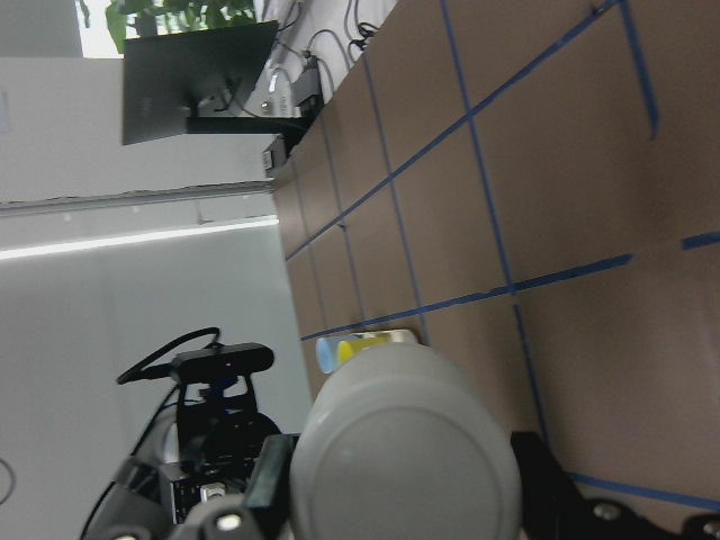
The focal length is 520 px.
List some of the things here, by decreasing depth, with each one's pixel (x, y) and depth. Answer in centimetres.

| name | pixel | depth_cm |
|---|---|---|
| black computer monitor | [169, 80] | 114.3 |
| light blue cup | [326, 348] | 109.8 |
| yellow cup | [347, 349] | 98.2 |

